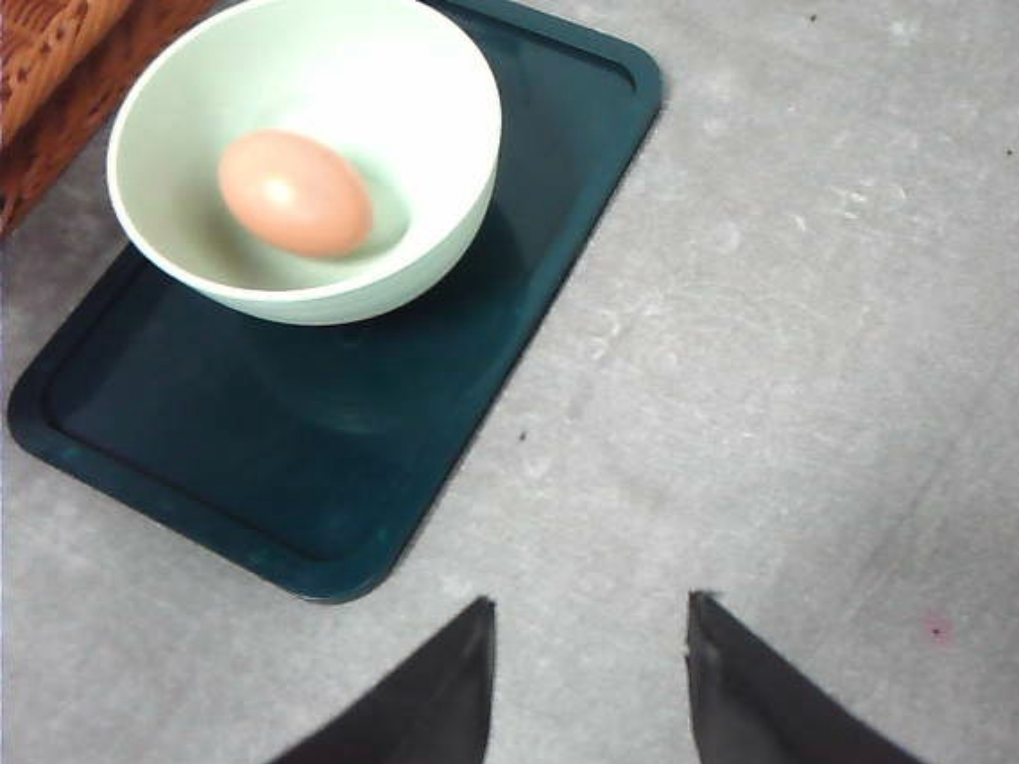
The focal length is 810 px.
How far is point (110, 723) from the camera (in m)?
0.268
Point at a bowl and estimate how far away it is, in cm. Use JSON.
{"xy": [380, 79], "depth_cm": 31.9}
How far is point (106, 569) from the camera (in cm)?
28.6
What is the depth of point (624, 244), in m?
0.332
